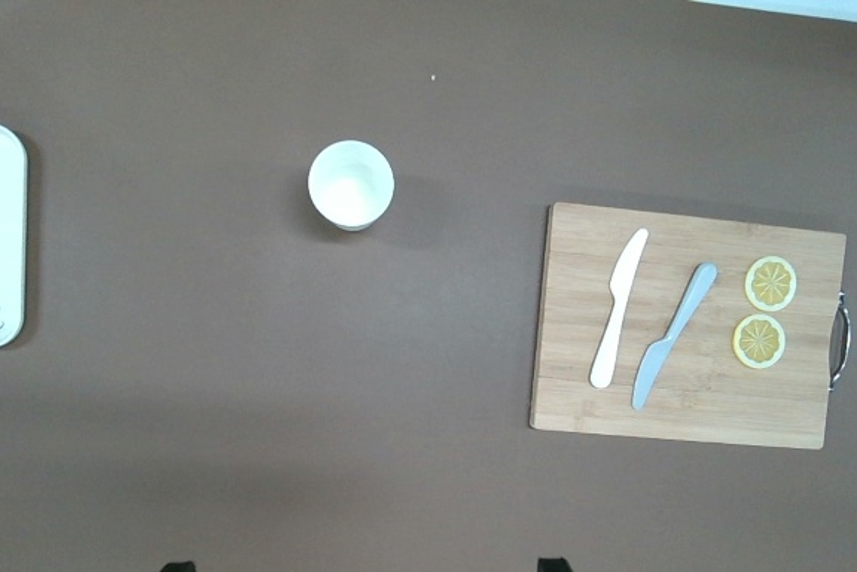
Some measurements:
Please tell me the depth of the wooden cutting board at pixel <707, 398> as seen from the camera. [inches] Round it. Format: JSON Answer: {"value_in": 24}
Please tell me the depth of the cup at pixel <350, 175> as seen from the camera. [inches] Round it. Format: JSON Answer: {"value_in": 21}
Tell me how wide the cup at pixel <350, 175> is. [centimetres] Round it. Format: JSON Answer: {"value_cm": 8}
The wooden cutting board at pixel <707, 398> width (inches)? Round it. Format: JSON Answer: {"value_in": 13}
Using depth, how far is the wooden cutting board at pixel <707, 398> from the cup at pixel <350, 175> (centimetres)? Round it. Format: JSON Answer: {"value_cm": 44}
